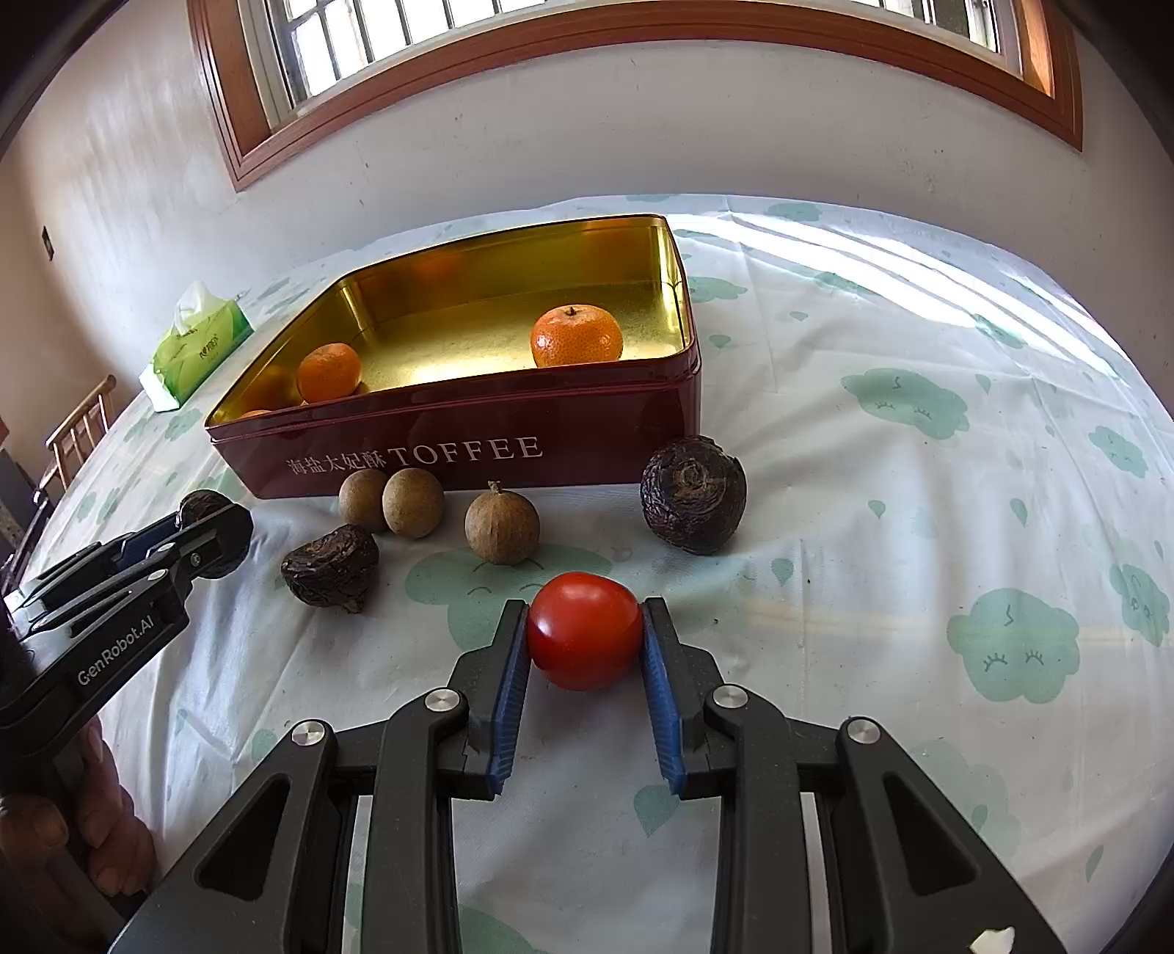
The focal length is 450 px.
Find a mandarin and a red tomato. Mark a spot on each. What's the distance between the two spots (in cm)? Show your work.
Mandarin: pixel (572, 332), depth ~ 18.6 cm
Red tomato: pixel (585, 627), depth ~ 10.4 cm
Gap across the image ~ 10.3 cm
Depth gap = 18.6 - 10.4 = 8.2 cm
Straight-line distance = sqrt(gap across the image**2 + depth gap**2) = sqrt(10.3**2 + 8.2**2) = 13.2 cm
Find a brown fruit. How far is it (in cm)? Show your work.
Pixel: (503, 528)
Edge pixels: (467, 510), (537, 544)
Size in pixels = sqrt((537 - 467)**2 + (544 - 510)**2) = 78 px
Physical size ~ 2.5 cm
Depth = focal length * physical size / size in pixels = 450 * 2.5 / 78 = 14.4 cm
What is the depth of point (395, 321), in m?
0.300
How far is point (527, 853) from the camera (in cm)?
9.0
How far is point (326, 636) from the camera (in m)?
0.139
